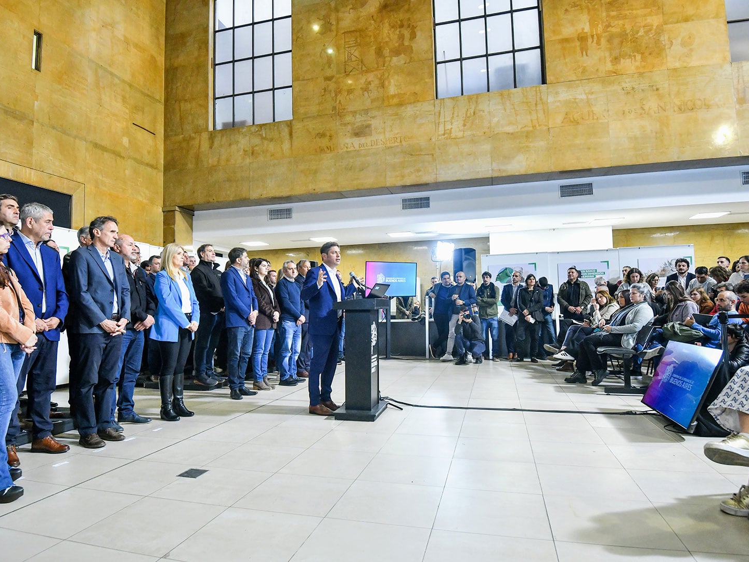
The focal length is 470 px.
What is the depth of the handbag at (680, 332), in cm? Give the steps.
Endpoints: (662, 329), (703, 336)
Physical span ≈ 36.4 cm
Span in pixels = √((703 − 662)² + (336 − 329)²) = 42 px
Distance from the camera = focal length × physical span ÷ span in pixels = 470 × 36.4 ÷ 42 = 407.3 cm
